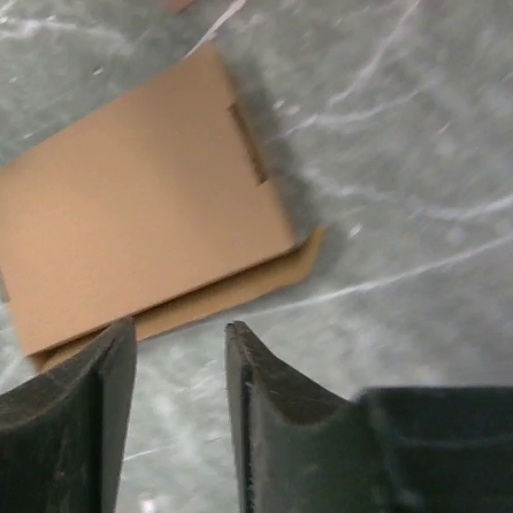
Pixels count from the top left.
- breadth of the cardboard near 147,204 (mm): 198
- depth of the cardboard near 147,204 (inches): 11.1
